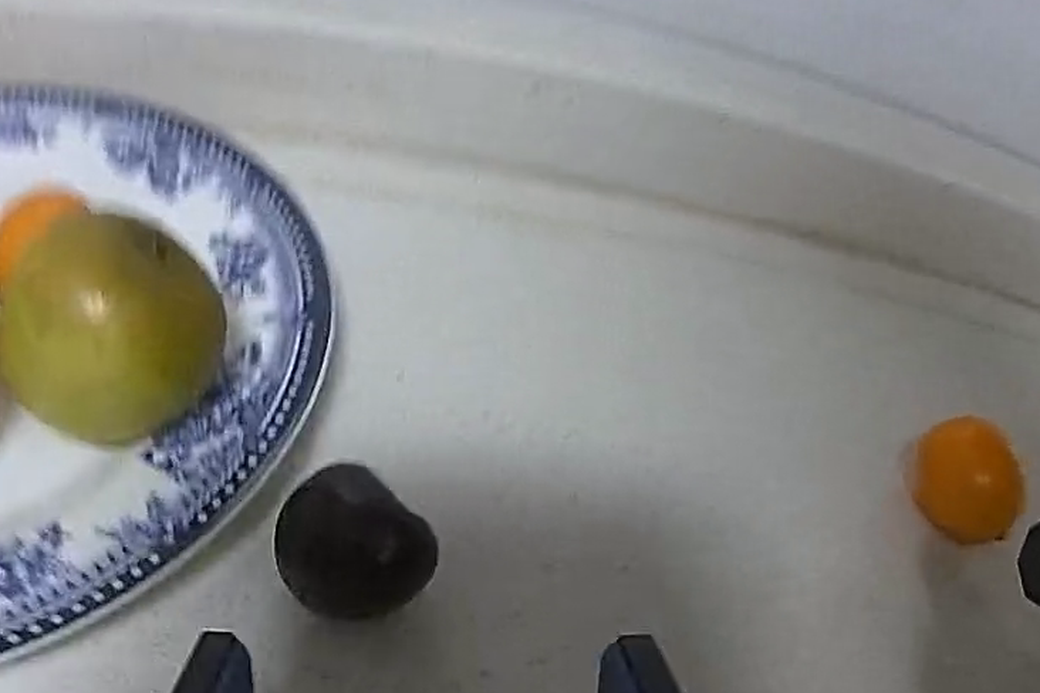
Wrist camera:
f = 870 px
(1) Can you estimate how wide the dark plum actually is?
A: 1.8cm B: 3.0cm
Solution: B
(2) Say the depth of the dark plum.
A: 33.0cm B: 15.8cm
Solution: B
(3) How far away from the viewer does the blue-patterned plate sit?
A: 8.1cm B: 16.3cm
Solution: B
